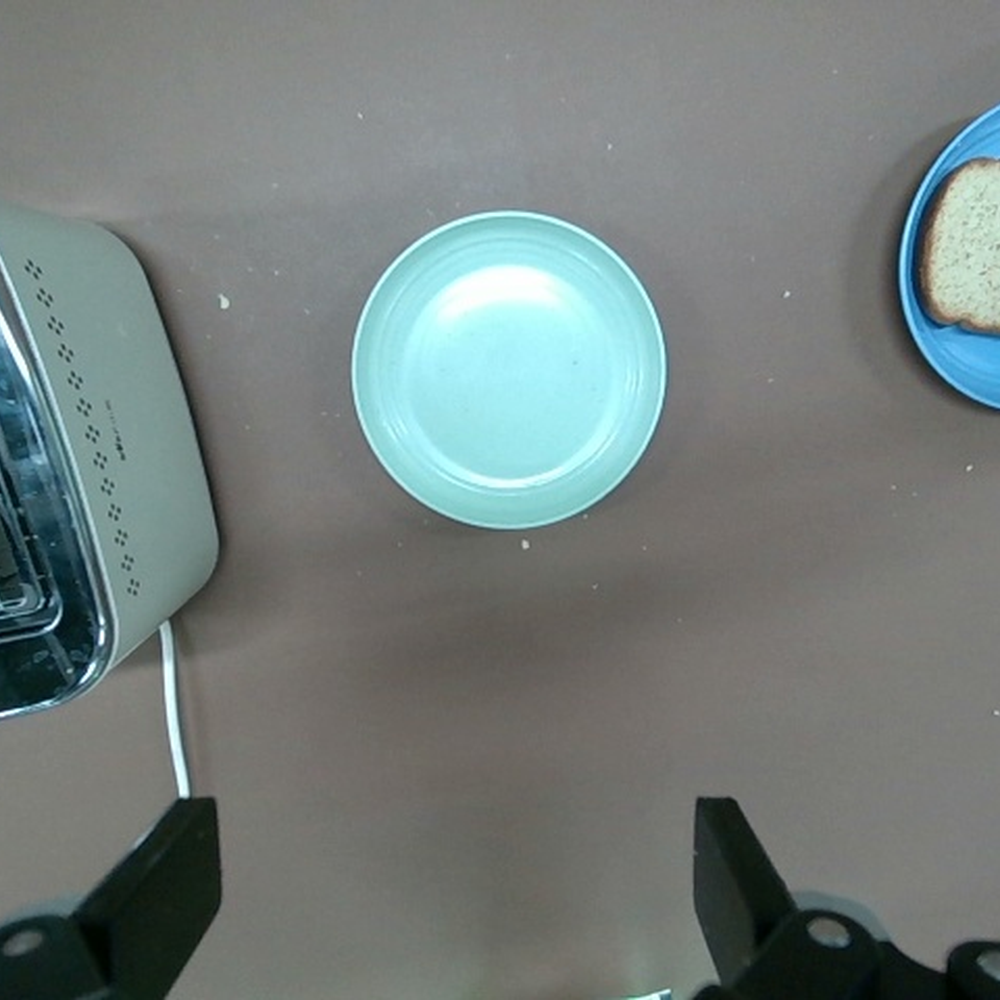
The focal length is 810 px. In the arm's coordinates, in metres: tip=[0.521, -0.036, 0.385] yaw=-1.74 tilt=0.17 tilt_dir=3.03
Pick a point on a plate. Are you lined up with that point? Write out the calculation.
Plate: pixel (511, 353)
Going straight down, the gripper lands at: (489, 457)
Error right in the picture: about 0.015 m
Error up in the picture: about 0.067 m
Picture right, in the arm's axes = (cos(yaw), sin(yaw)) = (cos(-1.74), sin(-1.74)) = (-0.168, -0.986)
Picture up, in the arm's axes = (-sin(yaw), cos(yaw)) = (0.986, -0.168)
Move = error right * picture right + error up * picture up = 0.015 * (-0.168, -0.986) + 0.067 * (0.986, -0.168) = (0.064, -0.026) m
New position = tip + move = (0.521, -0.036) + (0.064, -0.026) = (0.585, -0.062) m
Length of the move = sqrt(0.064^2 + (-0.026)^2) = 0.069 m
Lined up (within 0.02 m)? 0.069 >= 0.02, so no
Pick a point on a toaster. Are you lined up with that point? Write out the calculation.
Toaster: pixel (11, 380)
Going straight down, the gripper lands at: (489, 457)
Error right in the picture: about -0.204 m
Error up in the picture: about 0.072 m
Picture right, in the arm's axes = (cos(yaw), sin(yaw)) = (cos(-1.74), sin(-1.74)) = (-0.168, -0.986)
Picture up, in the arm's axes = (-sin(yaw), cos(yaw)) = (0.986, -0.168)
Move = error right * picture right + error up * picture up = -0.204 * (-0.168, -0.986) + 0.072 * (0.986, -0.168) = (0.105, 0.189) m
New position = tip + move = (0.521, -0.036) + (0.105, 0.189) = (0.626, 0.153) m
Length of the move = sqrt(0.105^2 + 0.189^2) = 0.216 m
Lined up (within 0.02 m)? 0.216 >= 0.02, so no
